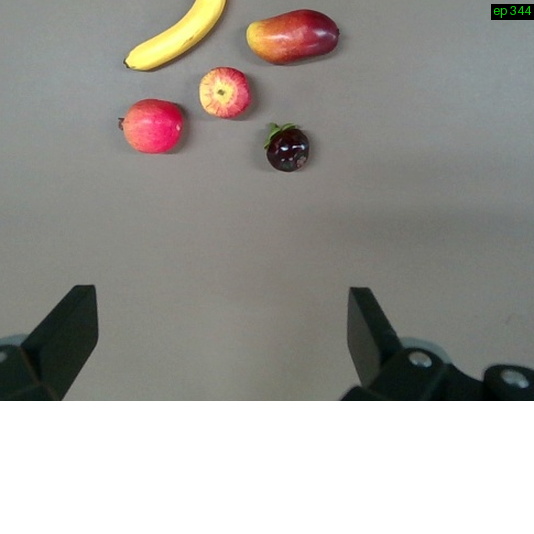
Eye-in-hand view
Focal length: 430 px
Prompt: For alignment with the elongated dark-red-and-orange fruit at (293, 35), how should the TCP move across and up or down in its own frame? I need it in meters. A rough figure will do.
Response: 0.07m right and 0.17m up should do it.

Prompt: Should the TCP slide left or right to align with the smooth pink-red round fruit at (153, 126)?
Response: I'd say left.

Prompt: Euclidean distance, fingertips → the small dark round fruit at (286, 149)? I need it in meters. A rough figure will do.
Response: Approximately 0.41m.

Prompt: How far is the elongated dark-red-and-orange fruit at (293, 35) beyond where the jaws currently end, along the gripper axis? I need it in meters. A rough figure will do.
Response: Roughly 0.40m ahead of the tips.

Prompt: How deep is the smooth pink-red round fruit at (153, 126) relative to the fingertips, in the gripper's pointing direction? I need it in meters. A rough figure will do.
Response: About 0.41m, forward only.

